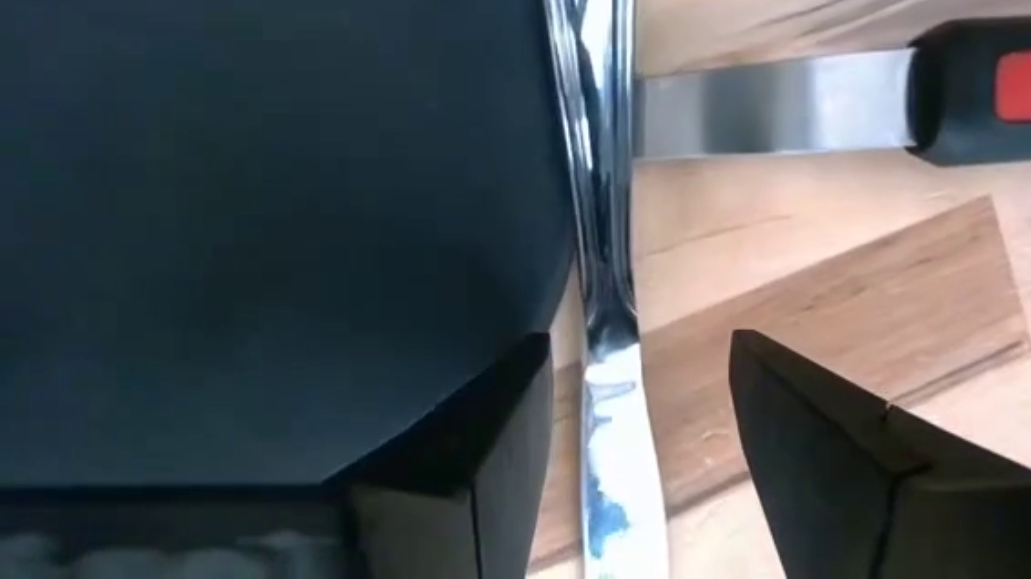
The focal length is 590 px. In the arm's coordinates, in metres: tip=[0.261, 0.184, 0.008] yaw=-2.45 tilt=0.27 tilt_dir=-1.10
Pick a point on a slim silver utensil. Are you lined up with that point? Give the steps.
Slim silver utensil: pixel (605, 290)
Spot straight below the gripper: (642, 335)
Error right in the image ≈ -0.007 m
Error up in the image ≈ 0.010 m
Image right, in the arm's axes = (cos(yaw), sin(yaw)) = (cos(-2.45), sin(-2.45)) = (-0.770, -0.638)
Image up, in the arm's axes = (-sin(yaw), cos(yaw)) = (0.638, -0.770)
Move = error right × image right + error up × image up = -0.007 × (-0.770, -0.638) + 0.010 × (0.638, -0.770) = (0.012, -0.003) m
Target = tip + move = (0.261, 0.184) + (0.012, -0.003) = (0.273, 0.181) m
Length of the move = √(0.012² + (-0.003)²) = 0.012 m
Lined up (within 0.02 m)? 0.012 < 0.02, so yes
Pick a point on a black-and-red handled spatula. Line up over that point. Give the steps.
Black-and-red handled spatula: pixel (948, 97)
Spot straight below the gripper: (642, 335)
Error right in the image ≈ 0.053 m
Error up in the image ≈ 0.047 m
Image right, in the arm's axes = (cos(yaw), sin(yaw)) = (cos(-2.45), sin(-2.45)) = (-0.770, -0.638)
Image up, in the arm's axes = (-sin(yaw), cos(yaw)) = (0.638, -0.770)
Move = error right × image right + error up × image up = 0.053 × (-0.770, -0.638) + 0.047 × (0.638, -0.770) = (-0.011, -0.070) m
Target = tip + move = (0.261, 0.184) + (-0.011, -0.070) = (0.250, 0.114) m
Length of the move = √((-0.011)² + (-0.070)²) = 0.071 m
Lined up to begin with (within 0.02 m)? 0.071 ≥ 0.02, so no
